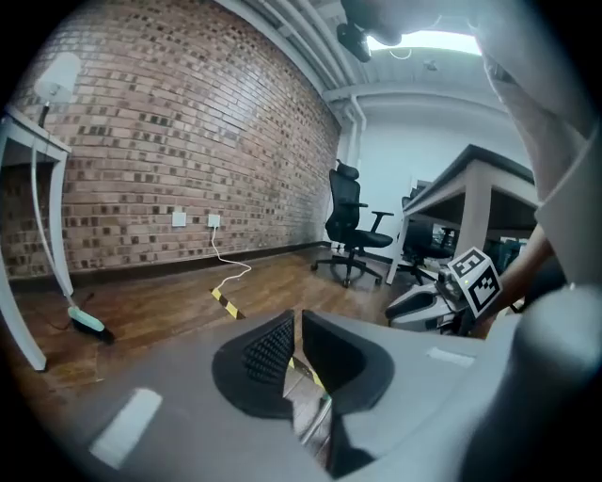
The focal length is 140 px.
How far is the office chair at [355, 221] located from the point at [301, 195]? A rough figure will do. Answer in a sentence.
The 3D distance between the office chair at [355, 221] and the point at [301, 195] comes to 0.8 m.
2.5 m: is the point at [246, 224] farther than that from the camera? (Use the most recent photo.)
no
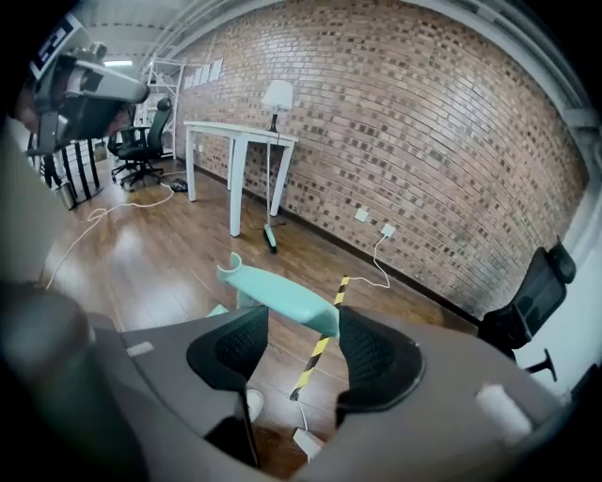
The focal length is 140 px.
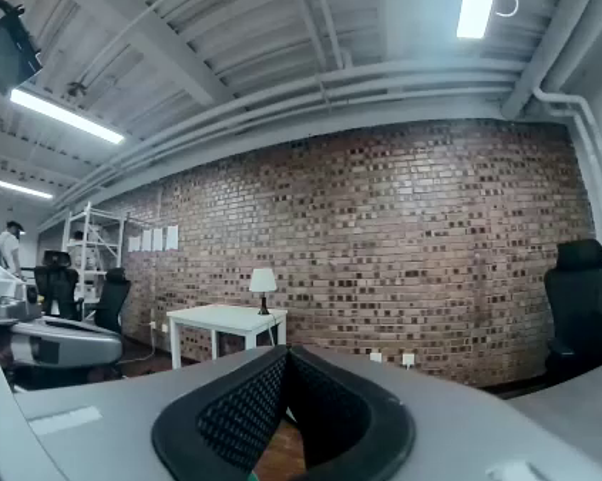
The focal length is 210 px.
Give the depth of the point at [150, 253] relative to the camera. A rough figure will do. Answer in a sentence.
The distance between the lens and the point at [150, 253] is 2.5 m.
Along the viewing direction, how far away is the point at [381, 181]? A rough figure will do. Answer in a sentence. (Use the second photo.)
The camera is separated from the point at [381, 181] by 0.9 m.
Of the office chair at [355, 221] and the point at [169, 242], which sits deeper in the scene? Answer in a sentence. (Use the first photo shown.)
Of the office chair at [355, 221] and the point at [169, 242], the more distant from the viewpoint is the office chair at [355, 221].
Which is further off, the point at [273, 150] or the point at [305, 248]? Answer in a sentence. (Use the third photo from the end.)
Of the point at [273, 150] and the point at [305, 248], the camera is farther from the point at [305, 248].
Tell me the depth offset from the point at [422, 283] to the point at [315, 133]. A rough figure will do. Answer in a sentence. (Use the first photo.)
The distance from the camera to the point at [315, 133] exceeds that to the point at [422, 283] by 0.5 m.
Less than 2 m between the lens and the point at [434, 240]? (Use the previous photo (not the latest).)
yes
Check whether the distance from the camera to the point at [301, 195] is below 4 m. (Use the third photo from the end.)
yes
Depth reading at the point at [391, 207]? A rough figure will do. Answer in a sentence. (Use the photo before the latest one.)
The point at [391, 207] lies at roughly 1.0 m from the camera.
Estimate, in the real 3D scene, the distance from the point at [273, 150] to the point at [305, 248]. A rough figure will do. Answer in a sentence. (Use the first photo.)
As the crow flies, the point at [273, 150] to the point at [305, 248] is 1.4 m.
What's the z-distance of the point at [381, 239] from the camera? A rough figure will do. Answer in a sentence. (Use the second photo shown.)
The depth at the point at [381, 239] is 1.1 m.
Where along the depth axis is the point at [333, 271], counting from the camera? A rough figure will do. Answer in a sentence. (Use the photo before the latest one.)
The camera sees the point at [333, 271] at a depth of 1.1 m.
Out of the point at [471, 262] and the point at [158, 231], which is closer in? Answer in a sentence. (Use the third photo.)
Looking at the point at [471, 262] and the point at [158, 231], the camera sits closer to the point at [471, 262].
